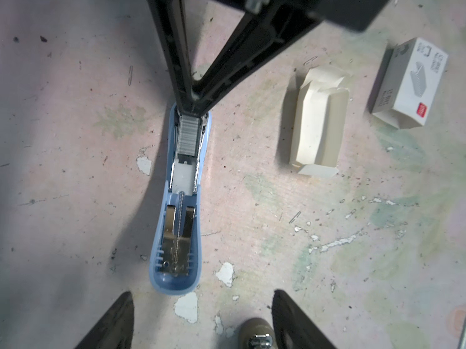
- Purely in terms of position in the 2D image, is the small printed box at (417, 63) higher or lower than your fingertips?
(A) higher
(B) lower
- A
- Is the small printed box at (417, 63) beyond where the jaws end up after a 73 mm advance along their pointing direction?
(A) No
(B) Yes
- B
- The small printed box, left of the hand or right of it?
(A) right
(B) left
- A
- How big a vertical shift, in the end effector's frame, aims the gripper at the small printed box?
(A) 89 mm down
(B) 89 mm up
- B
